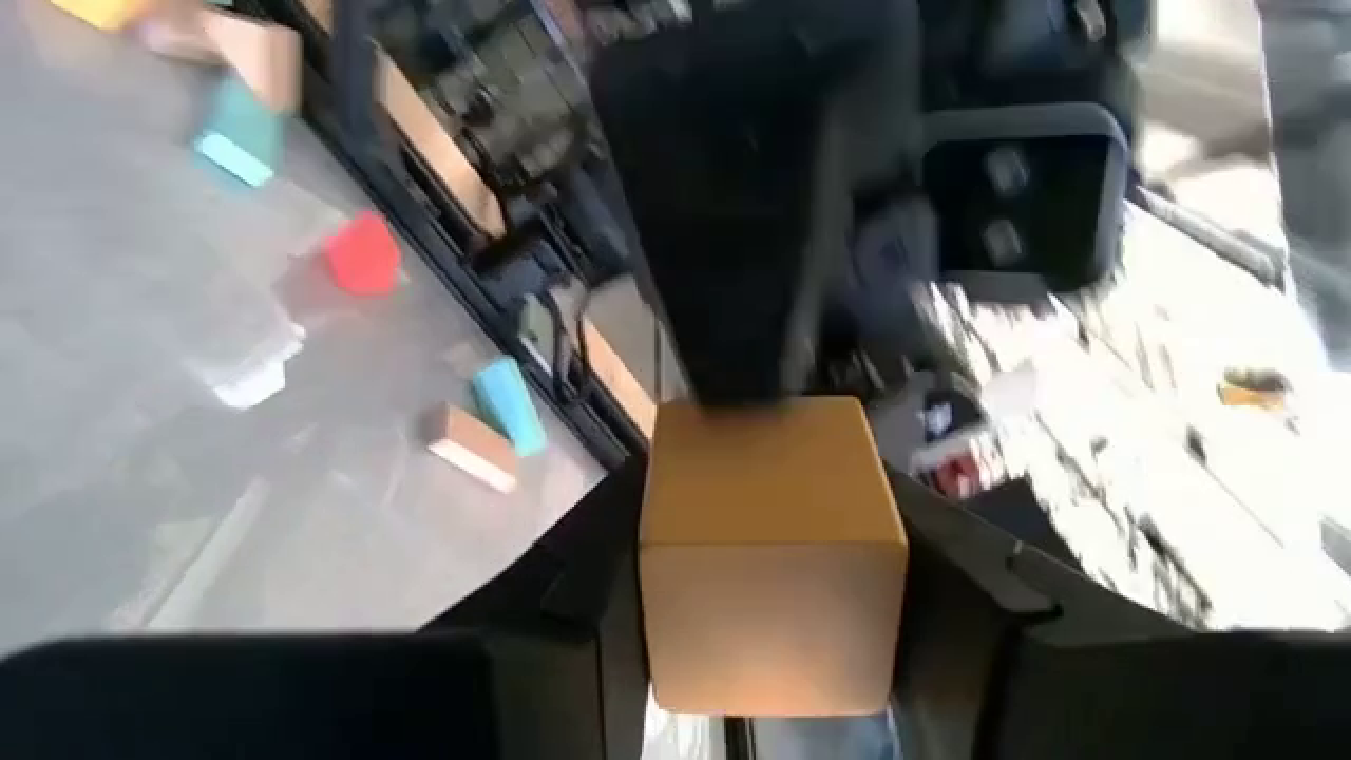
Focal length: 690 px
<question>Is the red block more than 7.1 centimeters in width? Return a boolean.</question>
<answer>False</answer>
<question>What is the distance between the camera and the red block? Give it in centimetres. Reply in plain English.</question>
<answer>Maybe 38.2 centimeters.</answer>
